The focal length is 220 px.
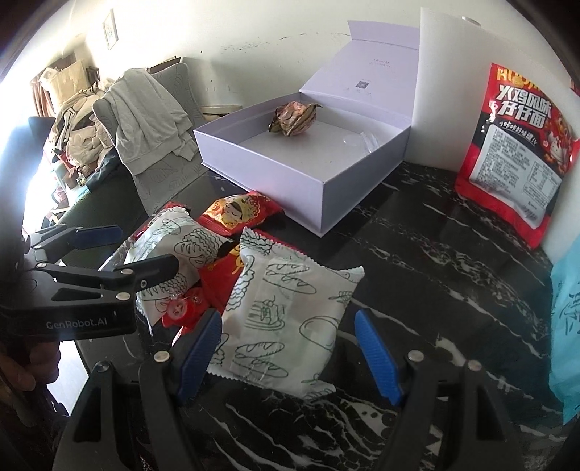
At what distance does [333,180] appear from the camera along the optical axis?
162mm

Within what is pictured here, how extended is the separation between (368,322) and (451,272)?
0.132m

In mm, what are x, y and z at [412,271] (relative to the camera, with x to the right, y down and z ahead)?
(108, 18, 171)

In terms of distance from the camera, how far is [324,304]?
12.5 cm

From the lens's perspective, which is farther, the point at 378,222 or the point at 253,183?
the point at 253,183

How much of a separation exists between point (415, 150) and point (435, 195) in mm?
77

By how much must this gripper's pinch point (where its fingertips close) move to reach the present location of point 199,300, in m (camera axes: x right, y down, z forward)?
(-0.067, 0.000, 0.025)

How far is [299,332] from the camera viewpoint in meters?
0.113

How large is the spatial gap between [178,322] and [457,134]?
372 millimetres

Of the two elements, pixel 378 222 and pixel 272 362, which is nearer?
pixel 272 362

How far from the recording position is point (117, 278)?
0.294 feet

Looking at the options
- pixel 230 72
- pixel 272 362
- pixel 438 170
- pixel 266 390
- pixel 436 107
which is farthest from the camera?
pixel 230 72

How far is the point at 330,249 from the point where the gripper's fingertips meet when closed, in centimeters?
8.2

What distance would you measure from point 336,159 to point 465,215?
18.5 cm

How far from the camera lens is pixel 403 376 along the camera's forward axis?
6.4 cm

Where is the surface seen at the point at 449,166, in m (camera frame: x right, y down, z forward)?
(0.244, -0.128, 0.253)

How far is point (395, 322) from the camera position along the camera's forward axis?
0.484 feet

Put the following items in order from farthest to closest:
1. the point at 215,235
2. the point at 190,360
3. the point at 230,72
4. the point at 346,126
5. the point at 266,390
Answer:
the point at 230,72 > the point at 346,126 > the point at 215,235 > the point at 266,390 > the point at 190,360

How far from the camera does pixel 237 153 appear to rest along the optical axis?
21.0 centimetres

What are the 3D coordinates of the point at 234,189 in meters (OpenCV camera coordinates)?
(-0.064, -0.073, 0.254)

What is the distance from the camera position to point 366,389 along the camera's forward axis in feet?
0.399

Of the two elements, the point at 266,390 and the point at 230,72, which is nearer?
the point at 266,390

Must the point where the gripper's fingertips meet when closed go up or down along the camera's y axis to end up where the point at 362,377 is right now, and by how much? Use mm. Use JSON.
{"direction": "down", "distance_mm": 49}

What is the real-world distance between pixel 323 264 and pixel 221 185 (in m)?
0.167

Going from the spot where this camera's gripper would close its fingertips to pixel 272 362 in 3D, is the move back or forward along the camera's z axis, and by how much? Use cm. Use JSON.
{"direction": "back", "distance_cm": 2.8}

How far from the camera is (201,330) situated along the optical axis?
9.0cm
